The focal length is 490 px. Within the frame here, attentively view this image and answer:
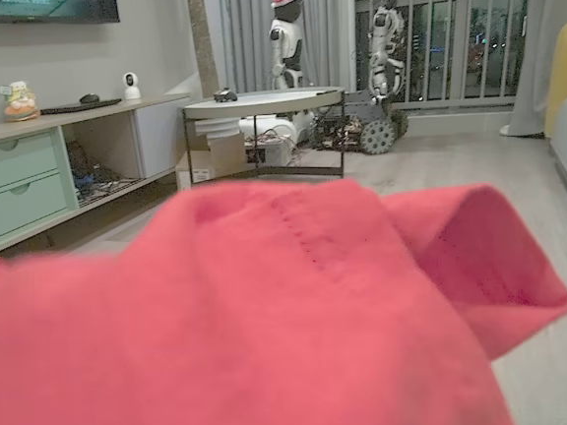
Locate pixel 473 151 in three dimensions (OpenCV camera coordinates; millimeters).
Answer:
(1029, -326, 2936)

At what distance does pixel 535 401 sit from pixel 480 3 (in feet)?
10.320

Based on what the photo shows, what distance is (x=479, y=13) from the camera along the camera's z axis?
349.7 centimetres

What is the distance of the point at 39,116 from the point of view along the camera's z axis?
1986mm

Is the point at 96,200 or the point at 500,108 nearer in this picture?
the point at 96,200

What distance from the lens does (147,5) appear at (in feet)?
9.258

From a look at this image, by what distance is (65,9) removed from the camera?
2.200m

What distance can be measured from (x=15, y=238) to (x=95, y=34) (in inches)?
52.22

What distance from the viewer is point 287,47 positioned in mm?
3339

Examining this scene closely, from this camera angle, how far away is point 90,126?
2266mm

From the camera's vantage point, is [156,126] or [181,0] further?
[181,0]

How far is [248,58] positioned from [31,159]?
2.253m

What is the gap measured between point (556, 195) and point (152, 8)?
227.1 centimetres

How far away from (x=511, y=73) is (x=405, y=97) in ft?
2.259

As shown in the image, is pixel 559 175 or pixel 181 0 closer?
pixel 559 175

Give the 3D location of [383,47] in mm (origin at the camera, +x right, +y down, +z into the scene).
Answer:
(577, -973, 3145)

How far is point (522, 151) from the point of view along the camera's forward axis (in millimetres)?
2822

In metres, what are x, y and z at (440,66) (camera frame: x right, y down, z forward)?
(1.046, -0.983, 3.643)

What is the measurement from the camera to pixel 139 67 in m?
2.747

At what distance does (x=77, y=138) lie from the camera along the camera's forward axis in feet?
7.560

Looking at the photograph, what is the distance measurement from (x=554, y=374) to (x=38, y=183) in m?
1.630
